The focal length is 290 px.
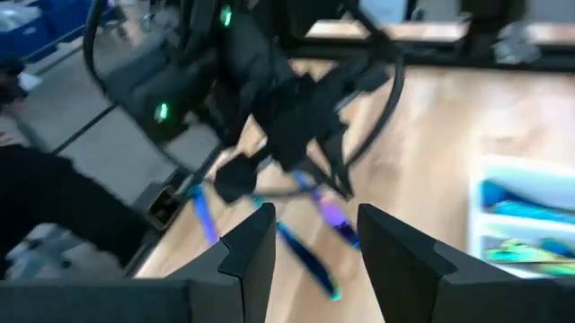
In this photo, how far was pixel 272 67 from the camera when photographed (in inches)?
9.23

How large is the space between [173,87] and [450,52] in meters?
0.520

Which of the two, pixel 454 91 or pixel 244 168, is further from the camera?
pixel 454 91

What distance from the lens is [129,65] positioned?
20.9cm

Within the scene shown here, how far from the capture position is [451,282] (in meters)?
0.056

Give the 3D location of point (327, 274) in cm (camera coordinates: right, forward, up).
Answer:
(4.2, 31.1, -11.9)

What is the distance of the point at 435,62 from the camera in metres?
0.531

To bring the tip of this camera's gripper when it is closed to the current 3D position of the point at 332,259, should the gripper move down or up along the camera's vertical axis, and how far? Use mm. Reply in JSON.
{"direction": "down", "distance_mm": 88}

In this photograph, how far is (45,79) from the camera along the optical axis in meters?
2.726

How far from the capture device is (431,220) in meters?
0.336

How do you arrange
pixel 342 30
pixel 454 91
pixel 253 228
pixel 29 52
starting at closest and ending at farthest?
pixel 253 228 → pixel 454 91 → pixel 342 30 → pixel 29 52

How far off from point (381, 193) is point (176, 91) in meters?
0.270

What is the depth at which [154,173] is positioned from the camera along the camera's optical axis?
168.2 centimetres

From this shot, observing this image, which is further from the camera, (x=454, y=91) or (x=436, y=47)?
(x=436, y=47)

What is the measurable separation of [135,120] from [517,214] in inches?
14.78

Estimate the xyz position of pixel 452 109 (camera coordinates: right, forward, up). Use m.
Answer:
(0.258, 0.456, 0.086)

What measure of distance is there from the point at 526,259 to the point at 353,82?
0.243 metres

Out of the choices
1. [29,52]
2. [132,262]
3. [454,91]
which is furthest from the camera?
[29,52]

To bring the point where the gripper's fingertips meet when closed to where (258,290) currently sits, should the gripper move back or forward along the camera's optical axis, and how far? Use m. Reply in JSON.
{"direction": "back", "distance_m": 0.037}

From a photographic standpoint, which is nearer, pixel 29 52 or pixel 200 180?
pixel 200 180

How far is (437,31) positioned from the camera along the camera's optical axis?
1.999 ft

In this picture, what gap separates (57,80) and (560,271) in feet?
11.689

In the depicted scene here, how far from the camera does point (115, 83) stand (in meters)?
0.206

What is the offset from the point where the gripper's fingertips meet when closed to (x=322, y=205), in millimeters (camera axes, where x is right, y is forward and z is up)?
(33, 262, -35)

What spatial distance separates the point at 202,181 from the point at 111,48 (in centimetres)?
325.7

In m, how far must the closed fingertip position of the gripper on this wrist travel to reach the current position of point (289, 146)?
0.144

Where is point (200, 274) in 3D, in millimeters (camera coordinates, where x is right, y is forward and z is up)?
(-17, 58, -22)
